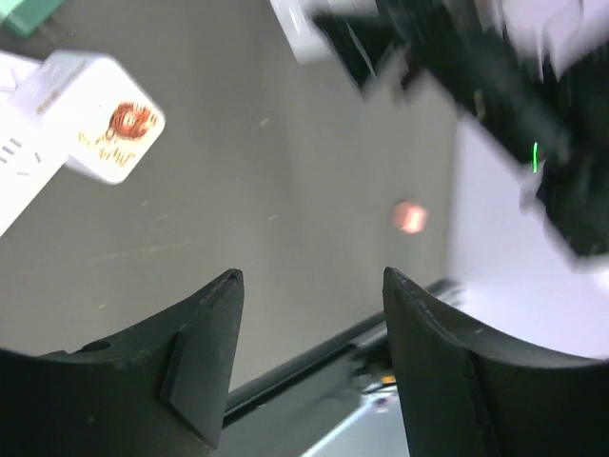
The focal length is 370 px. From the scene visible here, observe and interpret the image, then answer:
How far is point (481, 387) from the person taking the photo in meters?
0.061

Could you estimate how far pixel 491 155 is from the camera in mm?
770

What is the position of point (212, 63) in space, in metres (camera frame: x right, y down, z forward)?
(-0.092, -0.158, 0.352)

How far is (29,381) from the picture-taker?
0.043 m

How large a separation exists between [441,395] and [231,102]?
352 millimetres

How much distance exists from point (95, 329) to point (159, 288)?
0.061m

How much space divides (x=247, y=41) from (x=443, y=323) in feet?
1.214

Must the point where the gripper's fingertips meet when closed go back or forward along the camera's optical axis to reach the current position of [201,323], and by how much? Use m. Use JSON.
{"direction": "back", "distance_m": 0.054}

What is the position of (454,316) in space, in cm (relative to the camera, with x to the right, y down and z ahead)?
(3.7, 2.2, 9.4)

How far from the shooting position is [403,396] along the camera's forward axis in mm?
114

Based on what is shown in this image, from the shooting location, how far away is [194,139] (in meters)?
0.350

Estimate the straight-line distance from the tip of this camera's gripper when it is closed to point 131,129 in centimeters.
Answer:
15.5

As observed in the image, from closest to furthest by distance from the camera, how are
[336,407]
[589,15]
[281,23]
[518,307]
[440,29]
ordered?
[440,29] < [281,23] < [336,407] < [589,15] < [518,307]

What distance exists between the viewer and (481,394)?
61mm

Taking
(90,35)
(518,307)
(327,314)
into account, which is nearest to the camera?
(90,35)

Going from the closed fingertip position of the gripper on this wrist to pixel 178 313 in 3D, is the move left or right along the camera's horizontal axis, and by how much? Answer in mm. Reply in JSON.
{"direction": "left", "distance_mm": 35}

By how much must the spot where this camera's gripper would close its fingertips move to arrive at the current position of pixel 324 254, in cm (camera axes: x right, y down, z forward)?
(1.9, 1.6, 36.0)

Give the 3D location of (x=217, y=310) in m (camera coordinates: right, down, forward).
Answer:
(-0.027, 0.024, 0.111)

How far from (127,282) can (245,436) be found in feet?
0.823

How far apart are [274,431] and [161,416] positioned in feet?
1.535

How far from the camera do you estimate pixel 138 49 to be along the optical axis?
303 millimetres

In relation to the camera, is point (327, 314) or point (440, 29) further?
point (327, 314)

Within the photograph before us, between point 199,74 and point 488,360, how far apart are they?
1.158 ft

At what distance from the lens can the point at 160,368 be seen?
0.233ft

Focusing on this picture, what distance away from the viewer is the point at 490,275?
81.6cm

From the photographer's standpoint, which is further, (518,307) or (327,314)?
(518,307)

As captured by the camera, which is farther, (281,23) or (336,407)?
(336,407)
